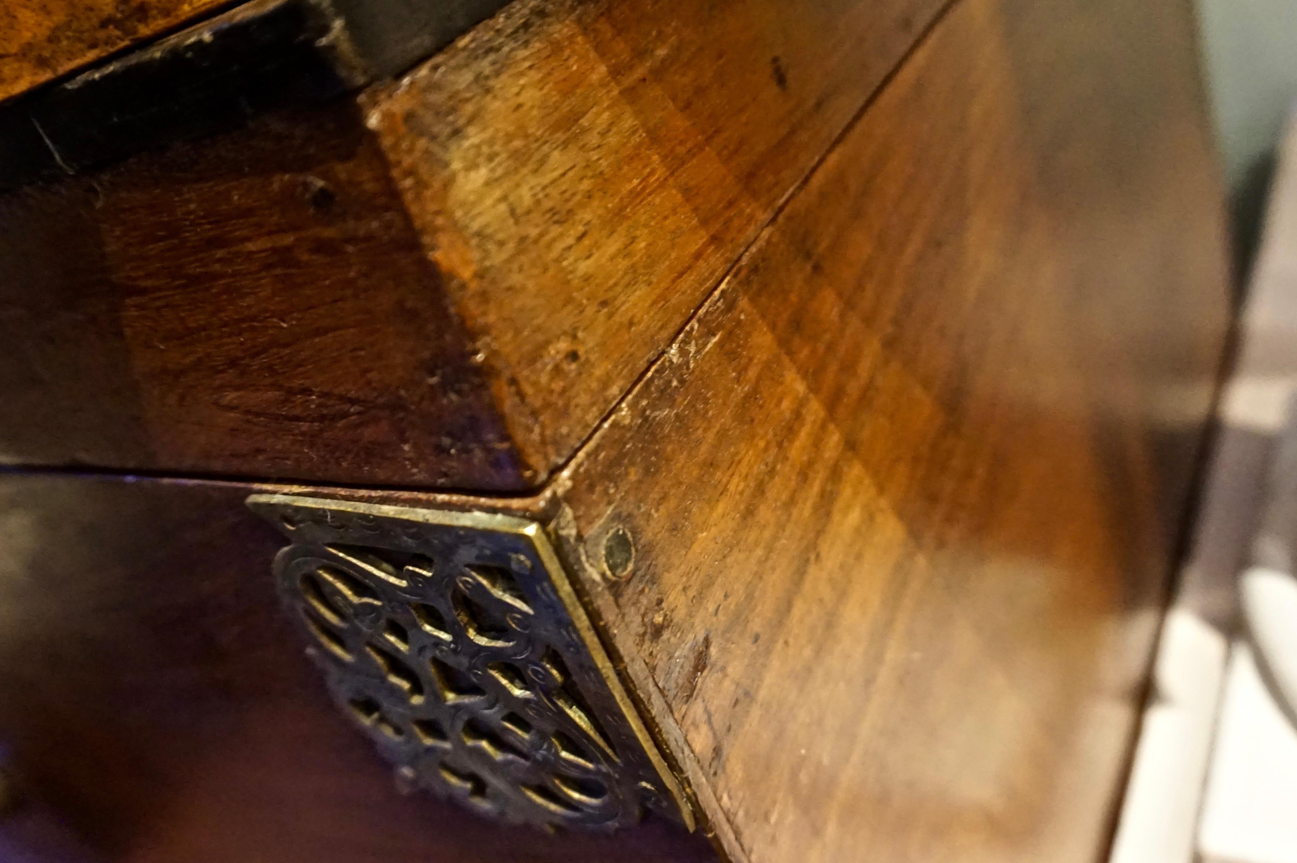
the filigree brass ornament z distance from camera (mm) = 108
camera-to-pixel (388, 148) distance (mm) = 82
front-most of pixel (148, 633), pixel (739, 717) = pixel (739, 717)
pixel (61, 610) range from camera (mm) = 143
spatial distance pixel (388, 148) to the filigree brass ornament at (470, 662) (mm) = 48
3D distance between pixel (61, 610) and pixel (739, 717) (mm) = 86
